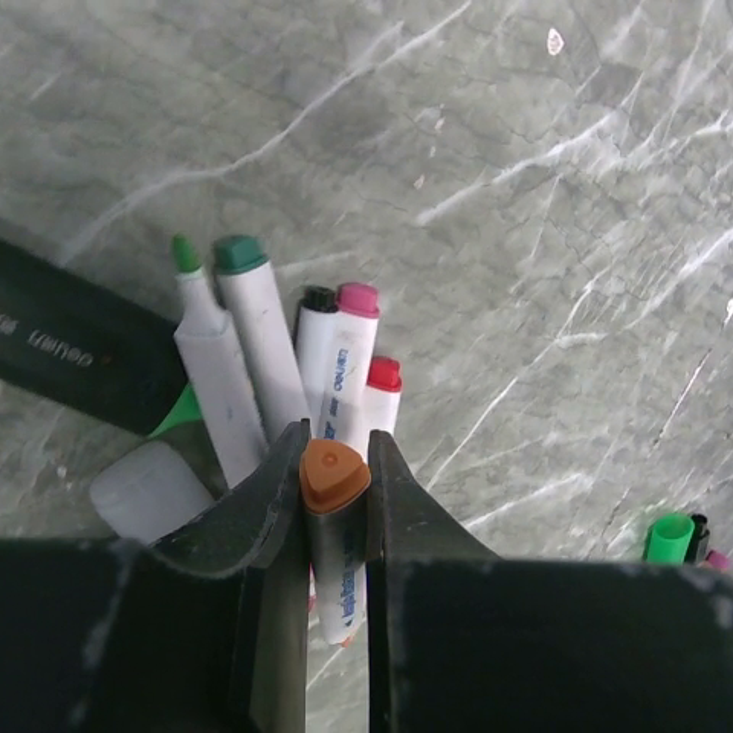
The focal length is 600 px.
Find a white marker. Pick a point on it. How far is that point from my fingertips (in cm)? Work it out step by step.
Where the fingertips would meet: at (346, 441), depth ≈ 14.9 cm
White marker: at (208, 342), depth ≈ 13.2 cm
Forward = object depth - fingertip depth = 13.2 - 14.9 = -1.7 cm
Right of the fingertips ≈ -3.0 cm
Down from the fingertips ≈ -2.4 cm
Total distance = √(forward² + right² + down²) = √((-1.7)² + (-3.0)² + (-2.4)²) = 4.2 cm
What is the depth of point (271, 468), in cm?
11.2
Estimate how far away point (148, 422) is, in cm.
13.4
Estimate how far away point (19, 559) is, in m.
0.034
